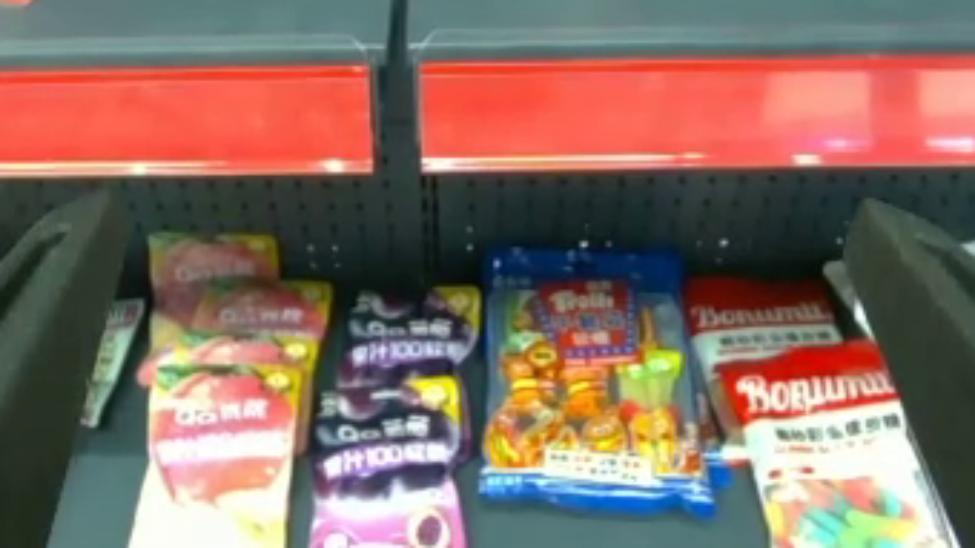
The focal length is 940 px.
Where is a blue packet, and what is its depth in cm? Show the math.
Position in the image: (597, 446)
Opposite edges: (491, 378), (689, 383)
Apparent span = √((689 − 491)² + (383 − 378)²) = 198 px
True span ≈ 14.5 cm
Depth = focal length × true span ÷ apparent span = 940 × 14.5 ÷ 198 = 68.8 cm
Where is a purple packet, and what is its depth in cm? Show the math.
Position in the image: (385, 428)
Opposite edges: (317, 479), (452, 476)
Apparent span = √((452 − 317)² + (479 − 476)²) = 135 px
True span ≈ 9.5 cm
Depth = focal length × true span ÷ apparent span = 940 × 9.5 ÷ 135 = 66.1 cm
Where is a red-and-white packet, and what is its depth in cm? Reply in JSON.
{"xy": [755, 317], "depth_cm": 75.5}
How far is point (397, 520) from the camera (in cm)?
63.9
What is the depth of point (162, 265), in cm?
81.1
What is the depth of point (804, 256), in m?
0.81
